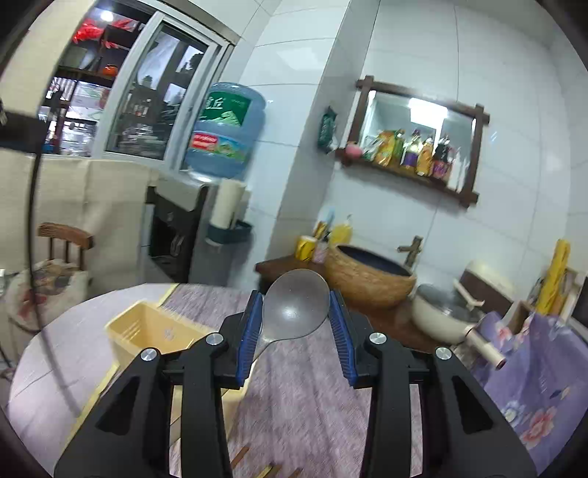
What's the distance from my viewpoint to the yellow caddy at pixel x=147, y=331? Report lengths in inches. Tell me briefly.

Looks like 8.1 inches.

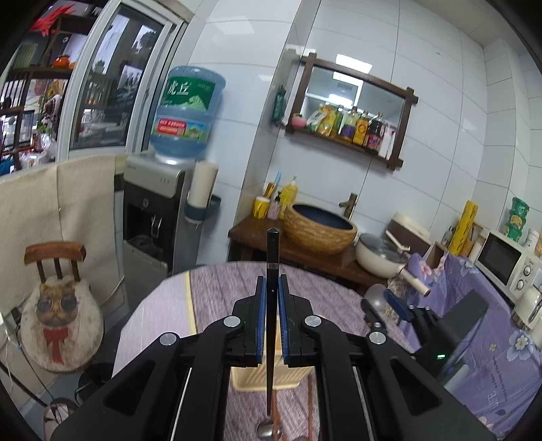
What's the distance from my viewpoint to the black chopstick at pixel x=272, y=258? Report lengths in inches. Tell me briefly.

Looks like 4.3 inches.

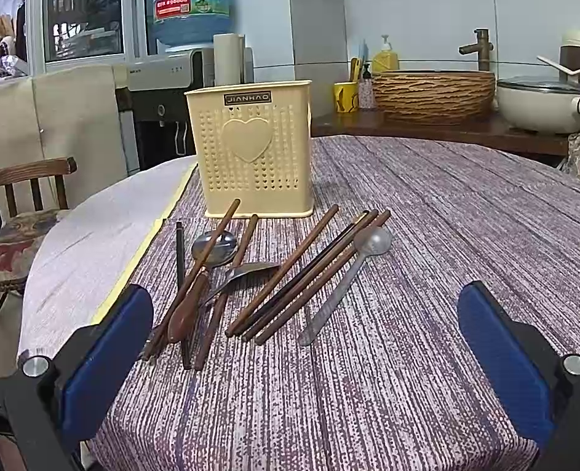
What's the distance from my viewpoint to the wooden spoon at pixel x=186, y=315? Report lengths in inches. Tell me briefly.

Looks like 9.9 inches.

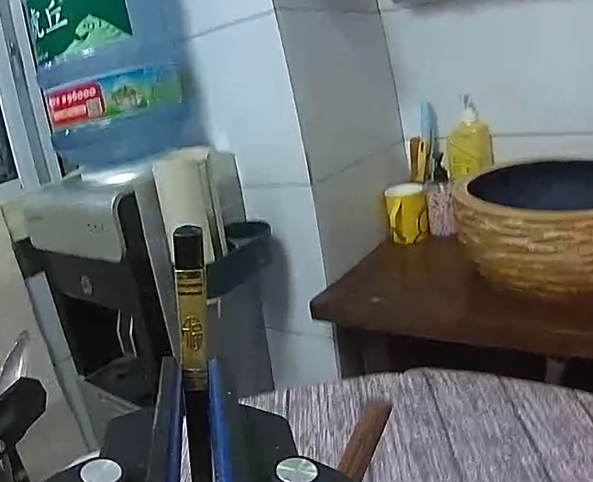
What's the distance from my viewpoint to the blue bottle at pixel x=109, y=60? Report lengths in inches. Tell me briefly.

Looks like 29.4 inches.

